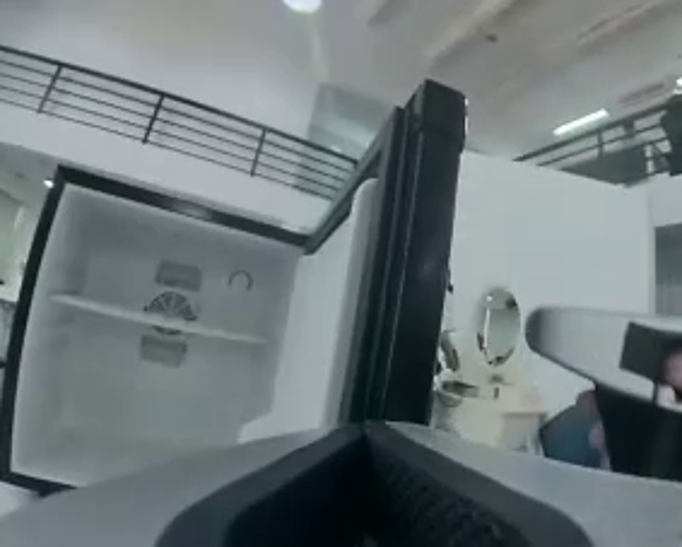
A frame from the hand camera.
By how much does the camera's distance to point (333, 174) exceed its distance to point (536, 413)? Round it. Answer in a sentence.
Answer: The range offset of point (333, 174) beyond point (536, 413) is 11 ft.
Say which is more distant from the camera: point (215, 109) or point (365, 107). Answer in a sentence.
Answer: Between point (365, 107) and point (215, 109), the one that lies farther from the camera is point (365, 107).
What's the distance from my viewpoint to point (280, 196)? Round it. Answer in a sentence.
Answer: Point (280, 196) sits 16 ft from the camera.
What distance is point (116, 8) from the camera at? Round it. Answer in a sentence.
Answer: Seen from the camera, point (116, 8) lies at a depth of 13 ft.
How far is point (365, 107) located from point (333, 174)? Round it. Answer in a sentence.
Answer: The actual distance between point (365, 107) and point (333, 174) is close to 5 ft.
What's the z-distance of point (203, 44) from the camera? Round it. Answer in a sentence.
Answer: Measured from the camera, point (203, 44) is 15 ft away.
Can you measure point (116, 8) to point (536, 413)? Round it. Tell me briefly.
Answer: Straight-line distance, point (116, 8) to point (536, 413): 22 ft.
